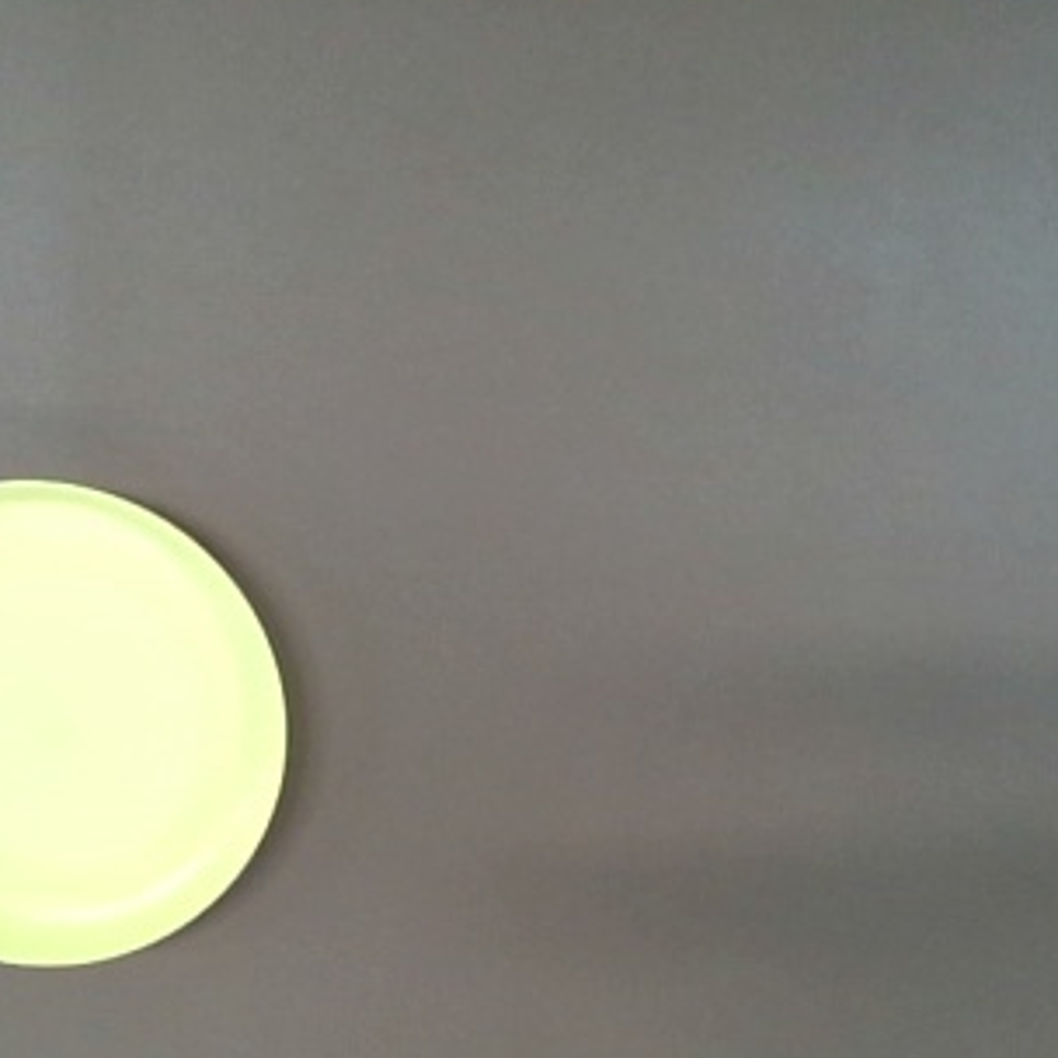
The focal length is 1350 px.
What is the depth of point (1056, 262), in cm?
49.0
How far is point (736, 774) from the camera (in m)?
0.522
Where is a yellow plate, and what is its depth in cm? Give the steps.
Pixel: (36, 715)
Endpoints: (36, 482), (36, 962)
Span in the image = 962 − 482 = 480 px
Real span ≈ 18.3 cm
Distance from the camera = focal length × real span / span in the image = 1350 × 18.3 / 480 = 51.5 cm
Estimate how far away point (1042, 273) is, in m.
0.491
